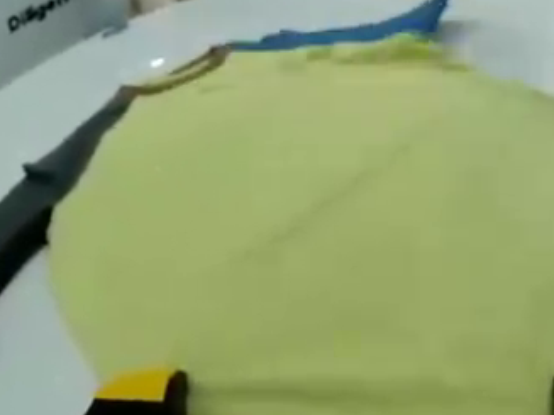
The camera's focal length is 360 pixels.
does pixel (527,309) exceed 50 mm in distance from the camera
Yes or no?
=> yes
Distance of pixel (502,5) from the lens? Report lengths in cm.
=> 56.6 cm
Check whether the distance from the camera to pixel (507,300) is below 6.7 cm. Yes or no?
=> no
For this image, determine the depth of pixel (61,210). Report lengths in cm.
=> 22.0 cm
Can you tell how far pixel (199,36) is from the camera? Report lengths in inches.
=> 19.9 in
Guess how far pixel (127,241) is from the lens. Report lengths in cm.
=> 18.8 cm
